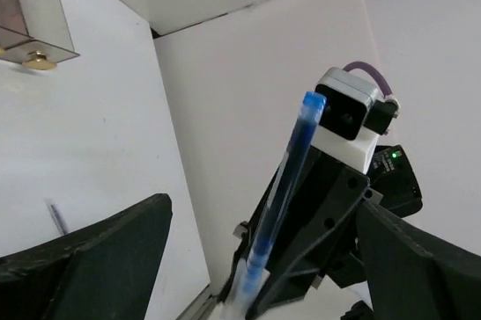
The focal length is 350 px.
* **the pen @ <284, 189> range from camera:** 0.16 meters
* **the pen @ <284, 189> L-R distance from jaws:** right 0.01 meters
